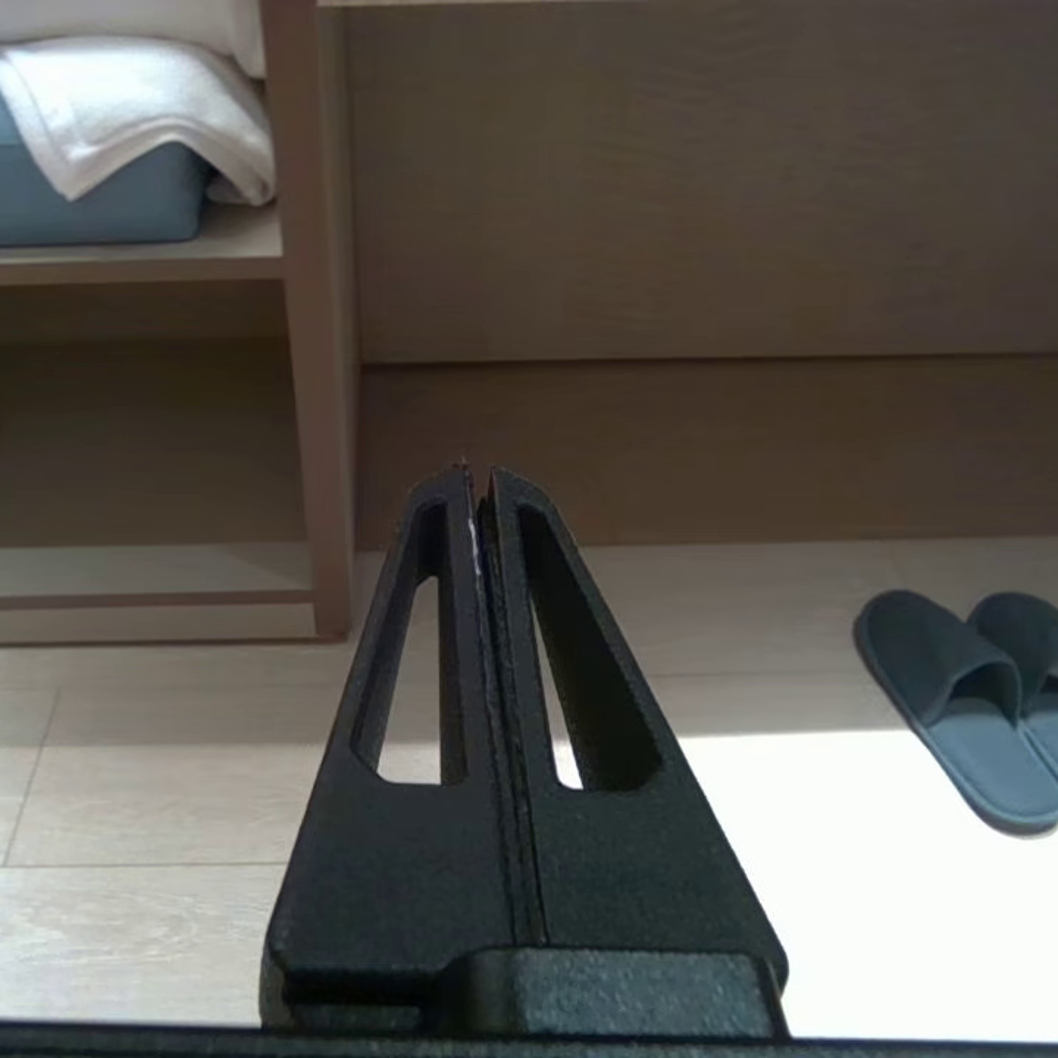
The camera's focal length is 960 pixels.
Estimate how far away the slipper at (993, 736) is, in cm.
88.3
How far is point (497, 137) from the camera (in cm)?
118.1
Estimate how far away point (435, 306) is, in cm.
132.6
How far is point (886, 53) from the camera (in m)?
1.12
